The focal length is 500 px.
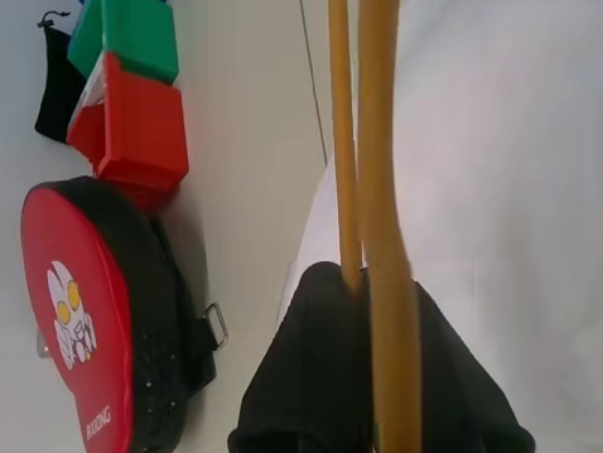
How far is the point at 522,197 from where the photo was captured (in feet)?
0.573

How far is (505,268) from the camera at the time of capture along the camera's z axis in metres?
0.177

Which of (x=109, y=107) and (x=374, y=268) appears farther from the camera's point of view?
(x=109, y=107)

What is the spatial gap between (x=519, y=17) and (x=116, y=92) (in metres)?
0.387

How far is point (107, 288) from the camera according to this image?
35.5cm

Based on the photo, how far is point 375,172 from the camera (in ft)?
0.207

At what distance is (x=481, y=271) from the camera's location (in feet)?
0.603

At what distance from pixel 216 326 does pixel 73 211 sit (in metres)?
0.139

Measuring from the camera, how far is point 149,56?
1.714 ft

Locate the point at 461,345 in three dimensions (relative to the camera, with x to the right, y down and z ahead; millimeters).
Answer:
(21, 16, 67)

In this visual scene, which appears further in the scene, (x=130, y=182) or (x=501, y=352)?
(x=130, y=182)

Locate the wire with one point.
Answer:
[387, 191]

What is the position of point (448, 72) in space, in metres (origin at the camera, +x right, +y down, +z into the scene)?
(0.061, -0.064, 0.207)

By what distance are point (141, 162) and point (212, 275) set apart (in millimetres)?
127

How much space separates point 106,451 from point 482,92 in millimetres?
368

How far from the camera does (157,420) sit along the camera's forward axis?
14.42 inches

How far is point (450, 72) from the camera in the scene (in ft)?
0.678

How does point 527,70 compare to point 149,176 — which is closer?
point 527,70
